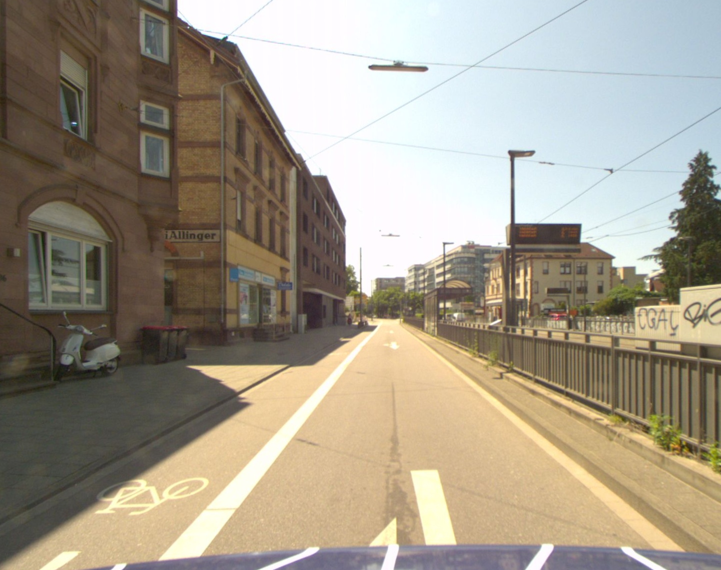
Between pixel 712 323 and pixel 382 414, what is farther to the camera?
pixel 382 414

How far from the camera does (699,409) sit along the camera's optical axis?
11.2 ft

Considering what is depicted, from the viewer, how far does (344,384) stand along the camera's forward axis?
35.0 ft

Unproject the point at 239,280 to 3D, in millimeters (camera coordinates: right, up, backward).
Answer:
(-5566, 128, -22049)

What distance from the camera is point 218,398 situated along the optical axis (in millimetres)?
8987

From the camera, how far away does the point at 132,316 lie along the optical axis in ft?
43.1

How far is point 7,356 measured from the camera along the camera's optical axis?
8978 mm

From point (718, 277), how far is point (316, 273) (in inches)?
1398

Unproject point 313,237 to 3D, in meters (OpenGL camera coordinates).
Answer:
(-4.12, 4.23, -43.30)

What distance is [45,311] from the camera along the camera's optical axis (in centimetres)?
1038

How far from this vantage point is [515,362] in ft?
29.1

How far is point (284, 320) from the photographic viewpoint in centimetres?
3170

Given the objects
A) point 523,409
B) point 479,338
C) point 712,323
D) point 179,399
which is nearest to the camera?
point 712,323

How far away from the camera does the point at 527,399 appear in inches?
285

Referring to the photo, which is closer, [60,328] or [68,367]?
[68,367]

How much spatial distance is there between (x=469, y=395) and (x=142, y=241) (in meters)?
10.5

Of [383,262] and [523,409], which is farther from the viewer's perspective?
[383,262]

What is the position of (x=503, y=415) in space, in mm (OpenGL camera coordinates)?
(2270, -2050, -6870)

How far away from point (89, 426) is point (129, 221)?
784cm

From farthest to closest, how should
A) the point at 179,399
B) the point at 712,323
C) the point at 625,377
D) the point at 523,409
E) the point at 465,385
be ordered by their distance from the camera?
1. the point at 465,385
2. the point at 179,399
3. the point at 523,409
4. the point at 625,377
5. the point at 712,323

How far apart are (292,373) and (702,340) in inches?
432

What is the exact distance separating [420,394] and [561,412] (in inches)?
133

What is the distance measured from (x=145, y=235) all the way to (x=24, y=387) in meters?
6.46
